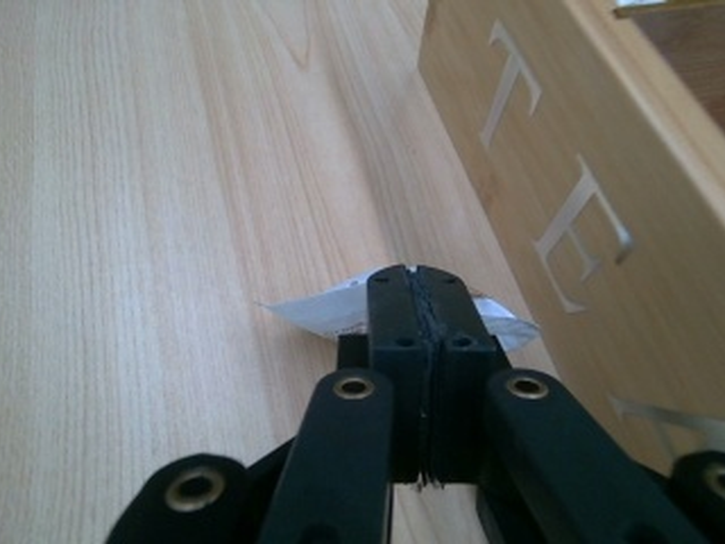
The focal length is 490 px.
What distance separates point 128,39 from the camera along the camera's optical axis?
0.676ft

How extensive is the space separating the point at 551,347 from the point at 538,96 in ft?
0.24

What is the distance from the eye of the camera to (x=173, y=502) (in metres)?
0.05

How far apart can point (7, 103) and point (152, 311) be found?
0.361 feet

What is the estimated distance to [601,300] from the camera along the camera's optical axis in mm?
120

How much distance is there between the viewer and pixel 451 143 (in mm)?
186

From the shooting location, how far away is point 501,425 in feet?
0.21

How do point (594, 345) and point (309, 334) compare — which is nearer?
point (594, 345)

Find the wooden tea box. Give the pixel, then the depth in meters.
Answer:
(572, 180), 0.122 meters

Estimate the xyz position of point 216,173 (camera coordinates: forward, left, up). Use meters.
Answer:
(0.175, 0.052, 0.035)

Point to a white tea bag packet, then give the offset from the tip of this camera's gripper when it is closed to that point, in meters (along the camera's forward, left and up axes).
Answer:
(316, 307), offset (0.008, 0.022, -0.002)

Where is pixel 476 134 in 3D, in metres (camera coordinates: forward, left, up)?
(0.167, -0.039, 0.047)

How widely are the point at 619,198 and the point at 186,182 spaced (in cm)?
13.5

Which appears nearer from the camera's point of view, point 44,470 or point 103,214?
point 44,470

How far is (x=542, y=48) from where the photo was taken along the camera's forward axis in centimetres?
12.2

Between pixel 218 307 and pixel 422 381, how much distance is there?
9.1 centimetres

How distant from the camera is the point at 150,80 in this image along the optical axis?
0.20m

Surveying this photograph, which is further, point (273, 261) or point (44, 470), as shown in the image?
point (273, 261)

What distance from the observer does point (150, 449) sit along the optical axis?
13.0 centimetres
